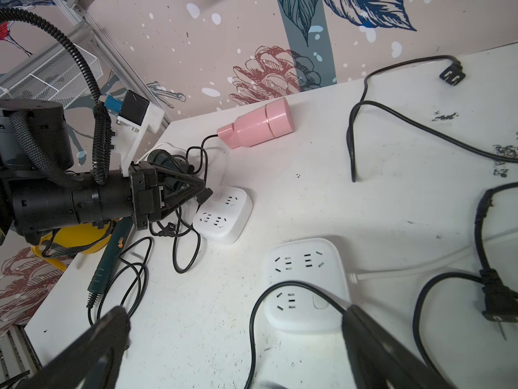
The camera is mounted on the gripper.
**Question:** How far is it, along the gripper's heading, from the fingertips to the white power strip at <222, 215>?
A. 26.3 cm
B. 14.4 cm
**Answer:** A

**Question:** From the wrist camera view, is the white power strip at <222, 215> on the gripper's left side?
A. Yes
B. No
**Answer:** A

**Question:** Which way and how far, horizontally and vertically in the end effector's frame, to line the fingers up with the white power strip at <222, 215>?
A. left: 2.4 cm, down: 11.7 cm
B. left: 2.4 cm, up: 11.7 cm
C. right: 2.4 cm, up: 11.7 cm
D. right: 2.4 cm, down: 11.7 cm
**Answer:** A

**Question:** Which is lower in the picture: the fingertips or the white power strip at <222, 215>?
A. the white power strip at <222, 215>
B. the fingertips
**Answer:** B

